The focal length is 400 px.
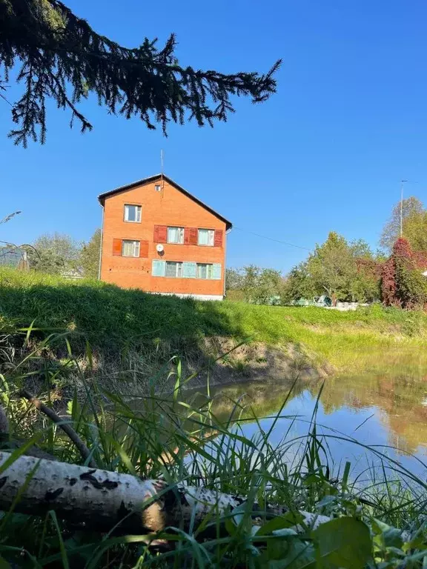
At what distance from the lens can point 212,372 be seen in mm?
7027

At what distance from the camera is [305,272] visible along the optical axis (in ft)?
91.2

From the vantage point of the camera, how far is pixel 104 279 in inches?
866

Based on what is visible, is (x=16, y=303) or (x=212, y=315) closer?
(x=16, y=303)

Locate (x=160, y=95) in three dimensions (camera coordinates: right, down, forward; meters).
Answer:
(-0.43, -1.52, 3.25)

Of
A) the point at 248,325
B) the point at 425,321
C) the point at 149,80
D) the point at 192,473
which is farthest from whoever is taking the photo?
the point at 425,321

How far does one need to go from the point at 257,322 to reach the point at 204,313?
5.95ft

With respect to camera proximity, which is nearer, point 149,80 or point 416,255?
point 149,80

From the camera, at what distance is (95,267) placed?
3741cm

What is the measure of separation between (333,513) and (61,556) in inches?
21.3

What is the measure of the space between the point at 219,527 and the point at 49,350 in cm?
432

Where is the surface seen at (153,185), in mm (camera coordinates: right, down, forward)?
(-3419, -5670, 23188)

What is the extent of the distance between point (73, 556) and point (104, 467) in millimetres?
304

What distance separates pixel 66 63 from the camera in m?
3.18

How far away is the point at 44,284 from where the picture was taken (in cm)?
662

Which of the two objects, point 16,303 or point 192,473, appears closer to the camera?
point 192,473

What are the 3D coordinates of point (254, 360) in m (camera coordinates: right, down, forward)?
(0.81, 1.50, 7.99)

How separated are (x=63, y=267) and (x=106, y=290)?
1839cm

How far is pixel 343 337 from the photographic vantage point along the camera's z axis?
1252 cm

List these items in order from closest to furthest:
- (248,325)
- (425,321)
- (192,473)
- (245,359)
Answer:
(192,473) → (245,359) → (248,325) → (425,321)

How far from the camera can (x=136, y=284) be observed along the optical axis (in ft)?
74.9

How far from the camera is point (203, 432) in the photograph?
126cm

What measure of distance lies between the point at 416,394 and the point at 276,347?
309 centimetres
